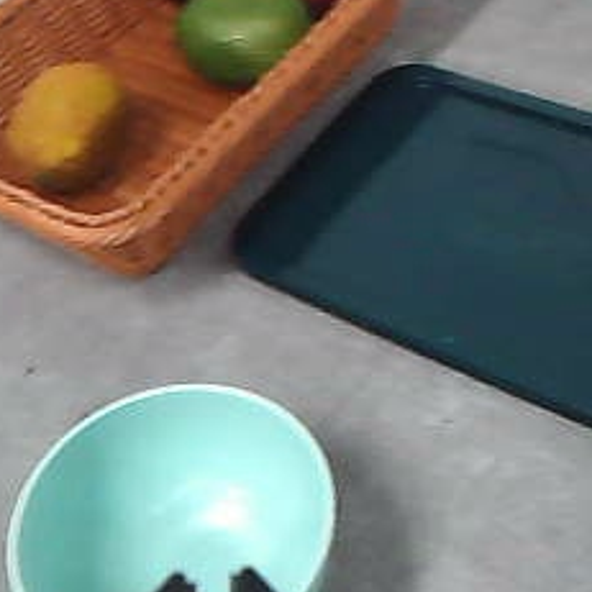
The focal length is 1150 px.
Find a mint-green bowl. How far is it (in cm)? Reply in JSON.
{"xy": [196, 477], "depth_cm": 46.4}
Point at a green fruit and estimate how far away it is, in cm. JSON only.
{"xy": [234, 26], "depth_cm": 59.2}
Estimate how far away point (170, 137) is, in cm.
61.8
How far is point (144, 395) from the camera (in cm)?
44.6
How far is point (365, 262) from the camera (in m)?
0.54
